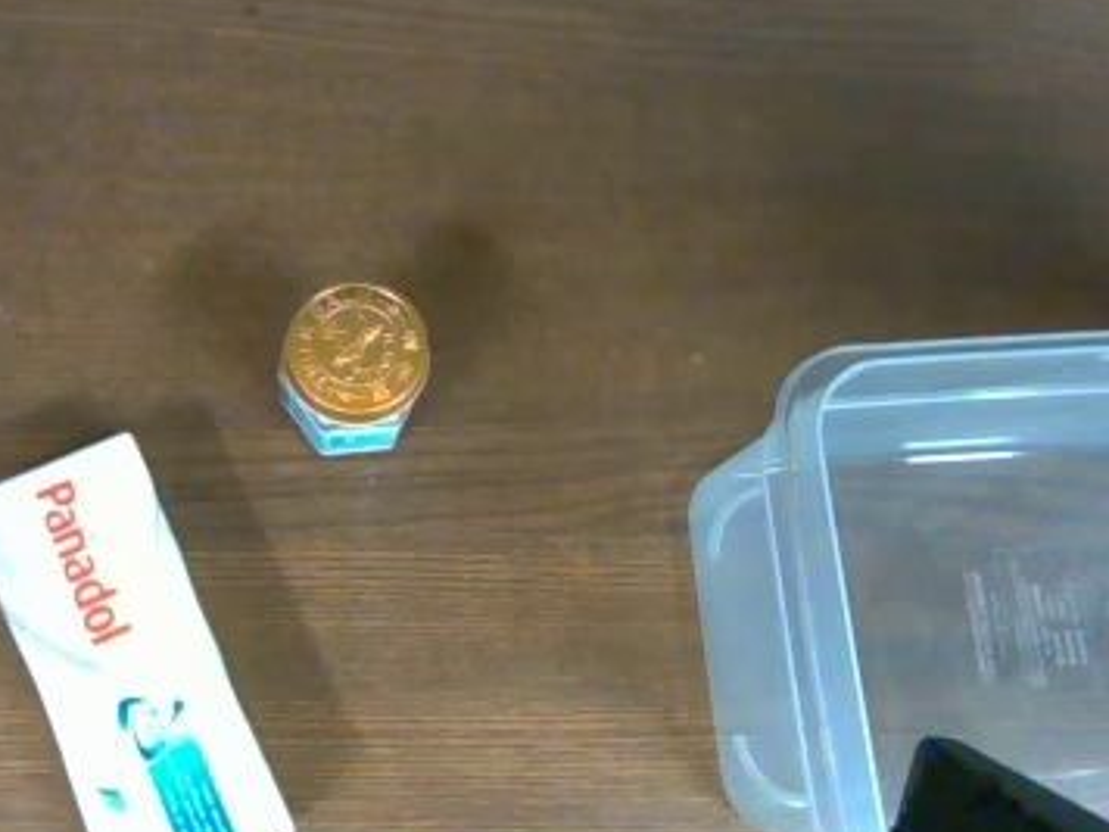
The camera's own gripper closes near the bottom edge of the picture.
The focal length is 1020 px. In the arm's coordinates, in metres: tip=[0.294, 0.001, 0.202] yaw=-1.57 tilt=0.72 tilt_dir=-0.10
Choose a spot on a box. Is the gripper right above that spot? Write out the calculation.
Box: pixel (73, 531)
Going straight down, the gripper lands at: (353, 739)
Error right in the picture ~ -0.078 m
Error up in the picture ~ 0.054 m
Picture right, in the arm's axes = (cos(yaw), sin(yaw)) = (cos(-1.57), sin(-1.57)) = (0.001, -1.000)
Picture up, in the arm's axes = (-sin(yaw), cos(yaw)) = (1.000, 0.001)
Move = error right * picture right + error up * picture up = -0.078 * (0.001, -1.000) + 0.054 * (1.000, 0.001) = (0.054, 0.078) m
New position = tip + move = (0.294, 0.001) + (0.054, 0.078) = (0.348, 0.079) m
Distance to move = sqrt(0.054**2 + 0.078**2) = 0.095 m
Lined up (within 0.02 m)? 0.095 >= 0.02, so no
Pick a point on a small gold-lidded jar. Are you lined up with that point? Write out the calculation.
Small gold-lidded jar: pixel (356, 344)
Going straight down, the gripper lands at: (353, 739)
Error right in the picture ~ -0.003 m
Error up in the picture ~ 0.104 m
Picture right, in the arm's axes = (cos(yaw), sin(yaw)) = (cos(-1.57), sin(-1.57)) = (0.001, -1.000)
Picture up, in the arm's axes = (-sin(yaw), cos(yaw)) = (1.000, 0.001)
Move = error right * picture right + error up * picture up = -0.003 * (0.001, -1.000) + 0.104 * (1.000, 0.001) = (0.104, 0.003) m
New position = tip + move = (0.294, 0.001) + (0.104, 0.003) = (0.398, 0.004) m
Distance to move = sqrt(0.104**2 + 0.003**2) = 0.104 m
Lined up (within 0.02 m)? 0.104 >= 0.02, so no
